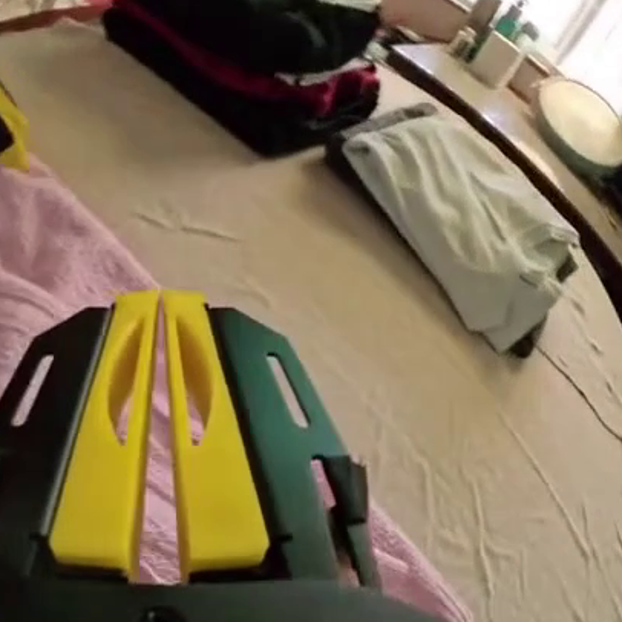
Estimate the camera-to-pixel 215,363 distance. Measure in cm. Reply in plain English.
About 9.1 cm.

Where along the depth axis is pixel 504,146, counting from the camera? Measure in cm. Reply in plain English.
Estimated at 91.9 cm.

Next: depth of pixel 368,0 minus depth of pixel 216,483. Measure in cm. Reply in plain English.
43.7 cm more distance.

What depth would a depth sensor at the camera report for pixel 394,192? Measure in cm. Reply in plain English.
47.8 cm from the camera.

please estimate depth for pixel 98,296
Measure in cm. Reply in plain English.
Approximately 29.5 cm.

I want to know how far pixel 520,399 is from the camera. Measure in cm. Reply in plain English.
Roughly 49.2 cm.

